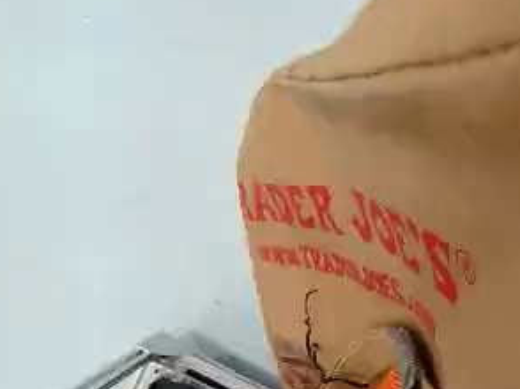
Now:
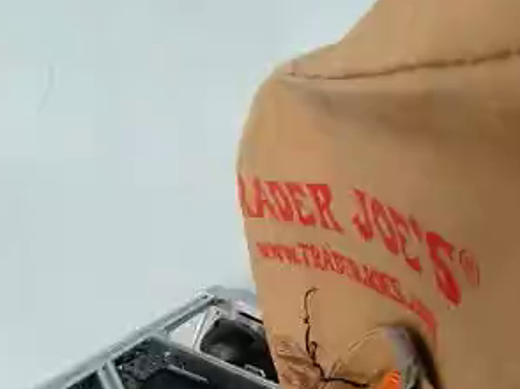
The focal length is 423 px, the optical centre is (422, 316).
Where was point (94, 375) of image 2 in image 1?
out of view
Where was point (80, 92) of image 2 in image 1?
out of view
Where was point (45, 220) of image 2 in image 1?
out of view
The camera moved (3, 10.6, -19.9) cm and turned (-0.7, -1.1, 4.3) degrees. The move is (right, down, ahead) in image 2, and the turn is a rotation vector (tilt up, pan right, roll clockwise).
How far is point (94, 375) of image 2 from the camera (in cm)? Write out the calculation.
In image 1: out of view, so can't triangulate
Depth by eye ≈ 47.8 cm
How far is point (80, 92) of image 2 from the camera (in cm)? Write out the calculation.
In image 1: out of view, so can't triangulate
Depth by eye ≈ 77.3 cm
